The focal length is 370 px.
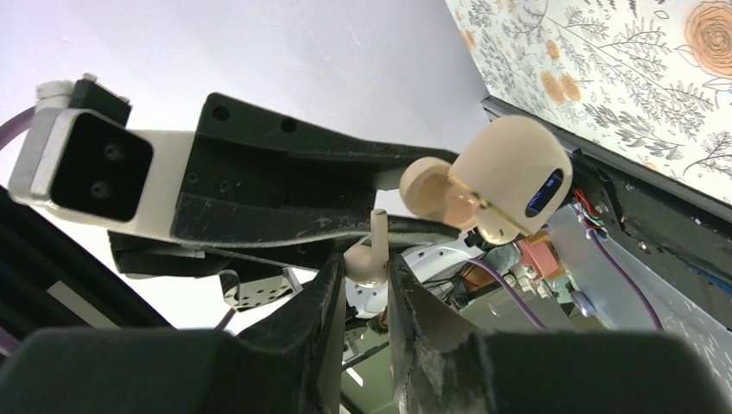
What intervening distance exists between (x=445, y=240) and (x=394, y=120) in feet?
2.08

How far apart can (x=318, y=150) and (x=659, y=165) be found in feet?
0.89

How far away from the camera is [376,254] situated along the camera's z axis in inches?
5.37

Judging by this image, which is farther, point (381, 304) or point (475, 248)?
point (381, 304)

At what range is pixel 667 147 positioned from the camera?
0.860 feet

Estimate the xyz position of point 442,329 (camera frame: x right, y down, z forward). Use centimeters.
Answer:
(1.4, 2.3, 7.3)

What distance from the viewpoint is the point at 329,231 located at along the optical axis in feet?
0.51

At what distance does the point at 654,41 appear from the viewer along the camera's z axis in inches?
8.59

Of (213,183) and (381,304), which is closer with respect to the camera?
(213,183)

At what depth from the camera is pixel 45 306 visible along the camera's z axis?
1.69 m

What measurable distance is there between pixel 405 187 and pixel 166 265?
8.02 inches

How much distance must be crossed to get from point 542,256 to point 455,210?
2.695ft

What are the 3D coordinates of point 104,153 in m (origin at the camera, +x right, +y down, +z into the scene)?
(-0.116, -0.025, 0.162)

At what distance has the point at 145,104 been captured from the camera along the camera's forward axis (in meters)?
0.71

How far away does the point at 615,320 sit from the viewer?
0.71 meters

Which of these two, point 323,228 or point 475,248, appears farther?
point 475,248

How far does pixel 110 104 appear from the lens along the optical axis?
17.1 cm
